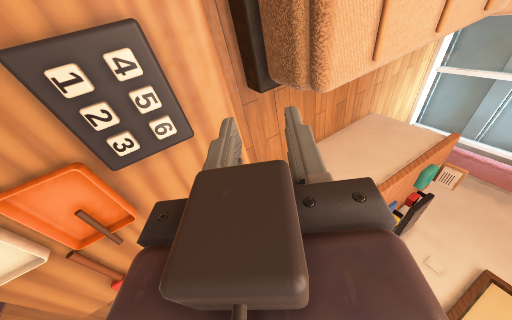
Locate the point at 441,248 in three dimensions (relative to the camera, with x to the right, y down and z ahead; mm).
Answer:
(1837, 876, 1775)

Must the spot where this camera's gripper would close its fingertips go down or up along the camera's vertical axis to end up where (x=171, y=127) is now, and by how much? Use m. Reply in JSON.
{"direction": "up", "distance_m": 0.027}

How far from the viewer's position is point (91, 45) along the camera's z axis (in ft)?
0.737

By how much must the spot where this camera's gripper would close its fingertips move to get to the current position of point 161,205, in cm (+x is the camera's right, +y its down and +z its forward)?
(-4.8, 5.0, -7.4)

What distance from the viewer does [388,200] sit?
1.415 meters

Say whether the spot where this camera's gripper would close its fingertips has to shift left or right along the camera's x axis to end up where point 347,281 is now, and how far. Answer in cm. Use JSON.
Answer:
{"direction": "right", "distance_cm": 2.0}

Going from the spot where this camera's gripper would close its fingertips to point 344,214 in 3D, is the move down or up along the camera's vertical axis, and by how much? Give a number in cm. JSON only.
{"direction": "down", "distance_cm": 4.8}

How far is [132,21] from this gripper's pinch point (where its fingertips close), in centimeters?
23.6

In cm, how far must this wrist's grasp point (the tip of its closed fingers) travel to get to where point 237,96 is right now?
110.1

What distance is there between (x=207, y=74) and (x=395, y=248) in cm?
36.4

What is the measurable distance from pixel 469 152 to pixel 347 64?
102.67 inches

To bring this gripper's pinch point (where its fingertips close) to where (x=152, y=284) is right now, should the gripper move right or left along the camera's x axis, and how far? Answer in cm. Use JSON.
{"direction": "left", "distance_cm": 3.8}

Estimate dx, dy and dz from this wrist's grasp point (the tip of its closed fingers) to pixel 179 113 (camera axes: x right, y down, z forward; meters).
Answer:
(-0.139, -0.052, 0.160)

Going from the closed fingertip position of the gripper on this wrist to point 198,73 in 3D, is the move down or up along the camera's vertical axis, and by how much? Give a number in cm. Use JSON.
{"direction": "up", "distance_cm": 12.9}

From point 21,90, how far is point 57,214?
22.1cm

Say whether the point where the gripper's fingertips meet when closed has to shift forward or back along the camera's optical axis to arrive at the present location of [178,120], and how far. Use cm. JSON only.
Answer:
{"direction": "forward", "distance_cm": 16.5}

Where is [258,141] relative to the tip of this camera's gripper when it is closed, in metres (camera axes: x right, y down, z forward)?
(0.015, -0.121, 1.304)

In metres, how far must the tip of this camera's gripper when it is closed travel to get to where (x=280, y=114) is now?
1.329

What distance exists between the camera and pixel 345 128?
6.265 feet

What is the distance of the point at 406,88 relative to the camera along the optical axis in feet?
7.071
